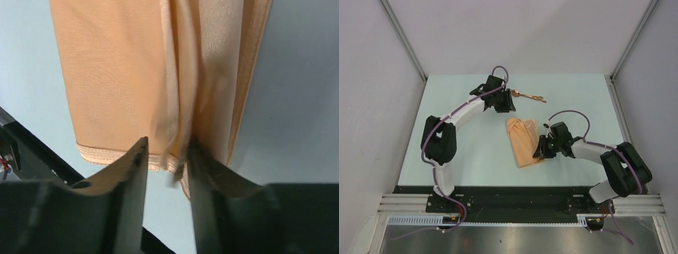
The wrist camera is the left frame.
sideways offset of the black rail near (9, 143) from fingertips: 268 millimeters to the left
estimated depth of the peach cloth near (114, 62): 163 millimeters
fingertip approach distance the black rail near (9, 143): 116 millimeters
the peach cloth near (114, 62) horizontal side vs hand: Left
